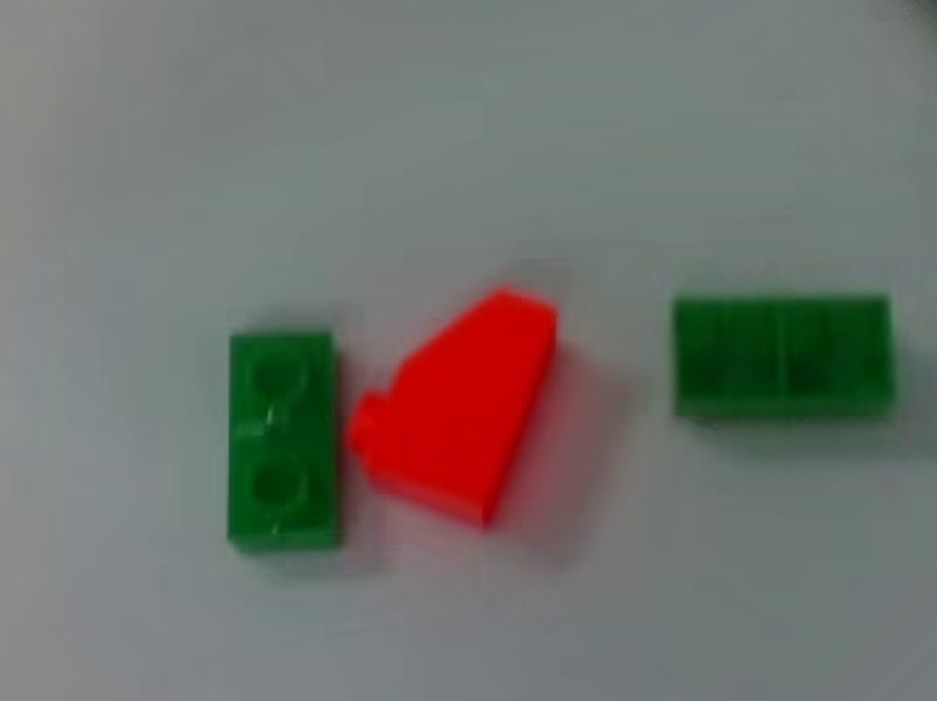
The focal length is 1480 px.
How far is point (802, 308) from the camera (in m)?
0.223
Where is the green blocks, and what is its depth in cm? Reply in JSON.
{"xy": [284, 436], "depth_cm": 22.3}
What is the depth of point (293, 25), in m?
0.251
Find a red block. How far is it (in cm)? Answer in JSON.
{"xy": [458, 404], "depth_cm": 21.7}
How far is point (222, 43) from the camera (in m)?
0.250
